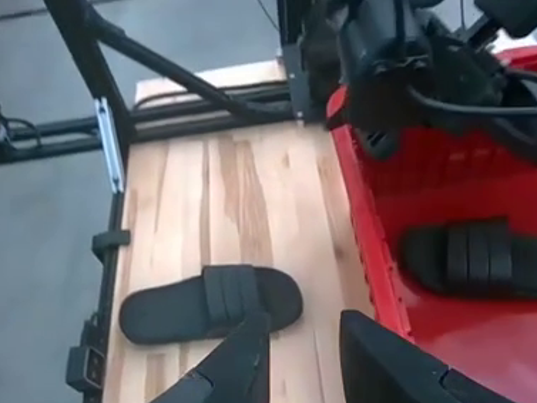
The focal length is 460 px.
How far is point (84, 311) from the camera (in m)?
1.619
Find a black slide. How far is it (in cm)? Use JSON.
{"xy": [193, 309], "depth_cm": 60.4}
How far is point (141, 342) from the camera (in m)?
0.594
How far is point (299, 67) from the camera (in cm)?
85.6
